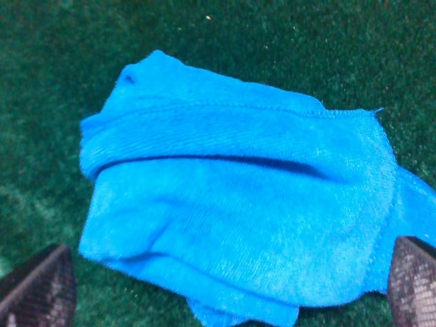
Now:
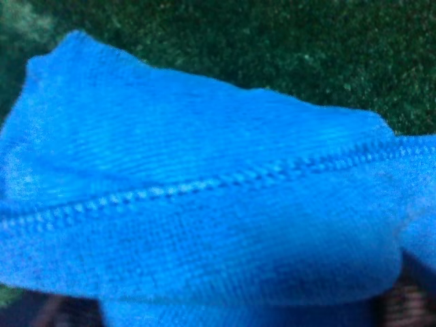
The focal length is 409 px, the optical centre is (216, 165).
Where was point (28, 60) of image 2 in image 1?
[126, 66]
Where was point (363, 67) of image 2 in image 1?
[308, 75]
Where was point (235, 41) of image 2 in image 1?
[239, 60]
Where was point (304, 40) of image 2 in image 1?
[276, 60]
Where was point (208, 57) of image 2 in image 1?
[224, 68]
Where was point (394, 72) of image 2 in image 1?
[325, 79]
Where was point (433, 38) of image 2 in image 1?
[345, 61]
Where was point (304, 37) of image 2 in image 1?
[276, 58]
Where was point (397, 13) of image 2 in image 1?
[325, 47]
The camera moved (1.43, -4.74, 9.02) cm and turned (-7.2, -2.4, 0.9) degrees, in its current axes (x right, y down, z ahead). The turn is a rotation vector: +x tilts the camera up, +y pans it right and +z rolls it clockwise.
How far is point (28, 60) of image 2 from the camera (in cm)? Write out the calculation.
In image 1: (126, 66)
Lens distortion: small
With the camera's turn undone = (126, 66) rotated by (7.2, 2.4, -0.9) degrees = (139, 12)
Shift in x = 139 - 28 = 111 px
Pixels from centre = 139 - 216 = -77 px
Depth = (focal length · move right - pixels from centre · move ahead) / shift = (409 · 1.43 - (-77) · 9.02) / 111 = (584.87 - (-694.54)) / 111 = 1279.41 / 111 = 11.5 cm
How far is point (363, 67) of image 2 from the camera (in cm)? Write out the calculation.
In image 1: (308, 75)
Lens distortion: small
With the camera's turn undone = (308, 75) rotated by (7.2, 2.4, -0.9) degrees = (328, 16)
Shift in y = 16 - 67 = -51 px
Pixels from centre = 16 - 165 = -149 px
Depth = (focal length · move down - pixels from centre · move ahead) / shift = (409 · (-4.74) - (-149) · 9.02) / (-51) = (-1938.66 - (-1343.98)) / (-51) = -594.68 / (-51) = 11.7 cm
